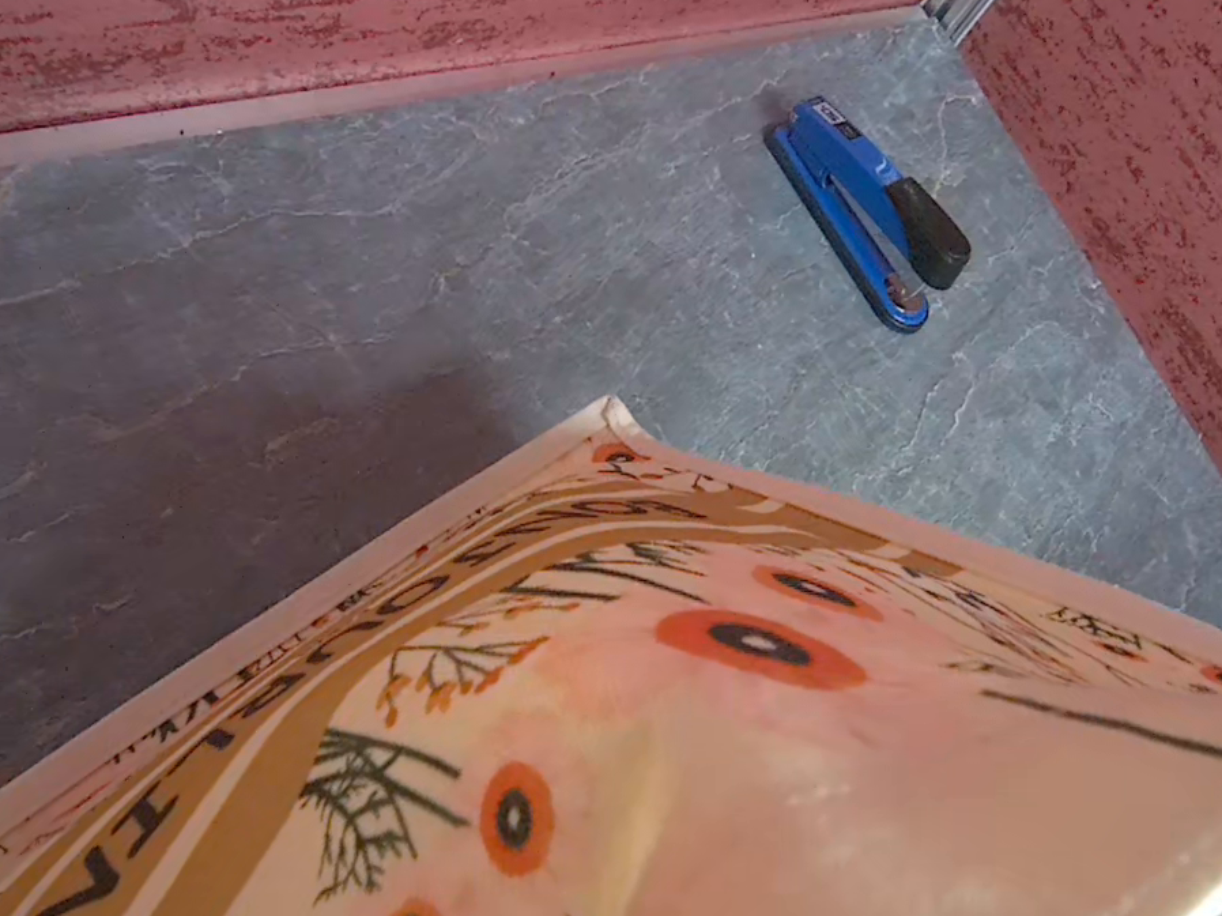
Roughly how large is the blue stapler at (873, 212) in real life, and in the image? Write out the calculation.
True size ≈ 14.0 cm
Opposite edges: (794, 107), (929, 286)
Size in pixels = sqrt((929 - 794)^2 + (286 - 107)^2) = 224 px
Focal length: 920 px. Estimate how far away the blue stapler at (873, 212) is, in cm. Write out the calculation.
Depth = focal length * true size / size in pixels = 920 * 14.0 / 224 = 57.5 cm
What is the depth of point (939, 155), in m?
0.678
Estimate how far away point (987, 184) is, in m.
0.686
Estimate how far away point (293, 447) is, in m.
0.428
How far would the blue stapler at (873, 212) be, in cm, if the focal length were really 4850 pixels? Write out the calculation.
Depth = focal length * true size / size in pixels = 4850 * 14.0 / 224 = 303.1 cm
